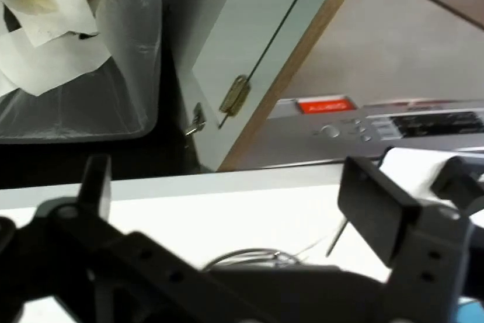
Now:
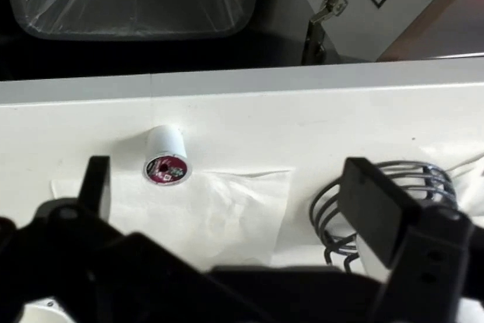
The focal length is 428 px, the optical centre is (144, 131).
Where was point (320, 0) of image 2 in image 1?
[192, 116]
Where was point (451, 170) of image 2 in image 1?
[298, 255]
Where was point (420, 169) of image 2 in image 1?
[271, 255]
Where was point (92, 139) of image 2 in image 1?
out of view
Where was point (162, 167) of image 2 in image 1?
hidden
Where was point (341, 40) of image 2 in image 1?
[201, 151]
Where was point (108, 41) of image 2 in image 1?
[37, 143]
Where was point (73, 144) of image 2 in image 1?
out of view
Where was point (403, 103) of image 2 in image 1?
[233, 206]
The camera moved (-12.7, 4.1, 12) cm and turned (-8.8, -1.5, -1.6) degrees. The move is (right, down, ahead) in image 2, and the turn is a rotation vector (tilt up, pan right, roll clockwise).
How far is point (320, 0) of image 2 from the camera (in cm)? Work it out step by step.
In image 1: (192, 116)
Lens distortion: small
Without the rotation = (192, 116) rotated by (8.8, 1.5, 1.6) degrees = (206, 51)
Parallax in x = 206 - 320 = -114 px
Pixels from centre = 206 - 144 = 62 px
Depth = (focal length × move right - pixels from centre × move ahead) / parallax = (428 × (-12.7) - 62 × 12) / (-114) = (-5435.6 - 744) / (-114) = -6179.6 / (-114) = 54.2 cm
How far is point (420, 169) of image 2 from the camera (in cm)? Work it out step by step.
In image 1: (271, 255)
Lens distortion: small
Without the rotation = (271, 255) rotated by (8.8, 1.5, 1.6) degrees = (276, 190)
Parallax in x = 276 - 420 = -144 px
Pixels from centre = 276 - 144 = 132 px
Depth = (focal length × move right - pixels from centre × move ahead) / parallax = (428 × (-12.7) - 132 × 12) / (-144) = (-5435.6 - 1584) / (-144) = -7019.6 / (-144) = 48.7 cm
